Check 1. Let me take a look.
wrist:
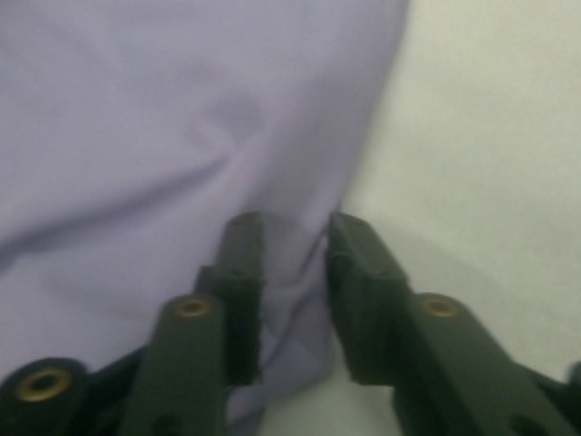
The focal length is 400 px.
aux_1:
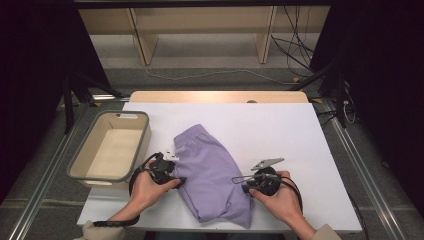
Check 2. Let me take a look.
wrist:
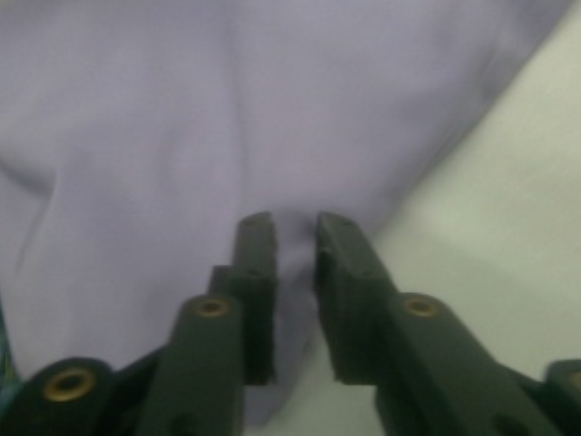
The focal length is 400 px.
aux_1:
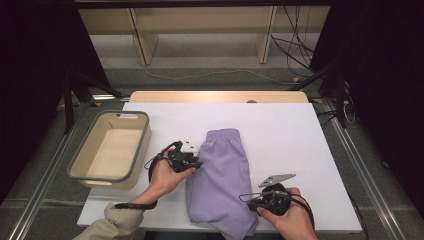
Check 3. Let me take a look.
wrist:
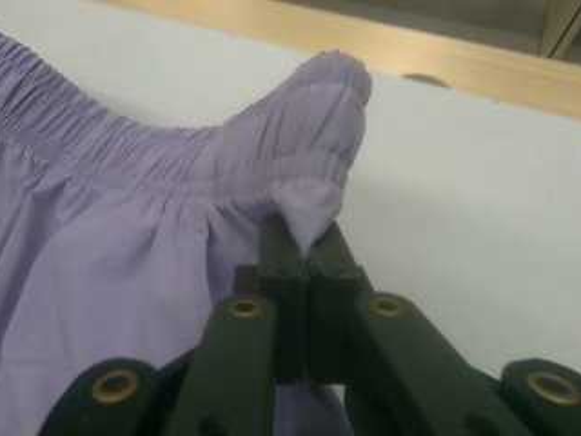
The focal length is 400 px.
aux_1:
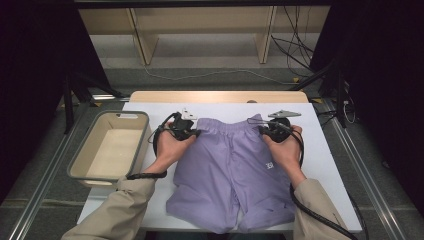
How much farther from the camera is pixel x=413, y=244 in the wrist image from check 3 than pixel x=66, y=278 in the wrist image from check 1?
8.9 centimetres
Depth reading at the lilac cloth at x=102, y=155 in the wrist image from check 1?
13.7 centimetres
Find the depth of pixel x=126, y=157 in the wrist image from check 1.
13.2 centimetres
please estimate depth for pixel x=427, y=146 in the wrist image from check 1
13.3 centimetres
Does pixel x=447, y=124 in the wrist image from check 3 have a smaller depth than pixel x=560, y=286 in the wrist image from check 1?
no
